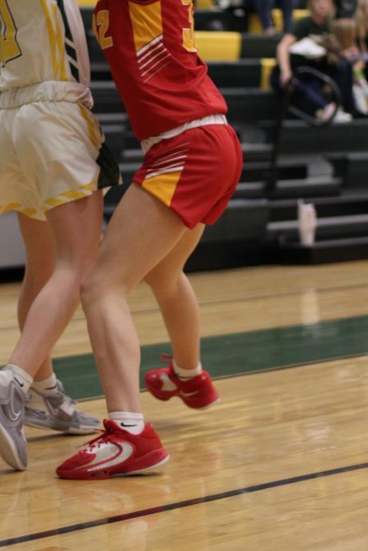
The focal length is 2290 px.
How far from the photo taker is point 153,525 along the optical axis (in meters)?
4.60

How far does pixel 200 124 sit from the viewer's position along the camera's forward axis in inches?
212

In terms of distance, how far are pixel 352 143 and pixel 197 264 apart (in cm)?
265

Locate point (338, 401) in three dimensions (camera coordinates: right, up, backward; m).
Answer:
(0.45, -0.36, -6.63)

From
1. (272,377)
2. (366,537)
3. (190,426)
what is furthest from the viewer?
(272,377)

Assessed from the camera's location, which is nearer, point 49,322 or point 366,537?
point 366,537

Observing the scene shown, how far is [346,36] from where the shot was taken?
15221 mm

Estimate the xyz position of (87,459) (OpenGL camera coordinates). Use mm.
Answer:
(-223, -423, -5278)

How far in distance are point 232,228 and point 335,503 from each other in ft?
25.3

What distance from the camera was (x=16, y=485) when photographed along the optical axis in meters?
5.24

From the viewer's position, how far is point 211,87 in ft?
18.2

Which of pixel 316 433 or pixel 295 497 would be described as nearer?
pixel 295 497

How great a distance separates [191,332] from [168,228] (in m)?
0.82

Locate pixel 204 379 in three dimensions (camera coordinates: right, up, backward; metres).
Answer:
(0.05, -0.28, -6.20)

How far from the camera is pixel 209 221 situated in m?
5.47

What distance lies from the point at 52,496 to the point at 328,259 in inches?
314

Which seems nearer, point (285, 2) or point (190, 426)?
point (190, 426)

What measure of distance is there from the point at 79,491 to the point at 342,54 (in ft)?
33.3

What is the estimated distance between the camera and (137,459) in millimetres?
5286

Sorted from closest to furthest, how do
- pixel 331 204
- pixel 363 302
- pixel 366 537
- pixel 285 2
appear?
pixel 366 537 < pixel 363 302 < pixel 331 204 < pixel 285 2

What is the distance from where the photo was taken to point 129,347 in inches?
209

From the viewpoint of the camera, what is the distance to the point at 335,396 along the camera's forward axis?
6766mm

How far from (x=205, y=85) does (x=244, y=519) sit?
1274 mm
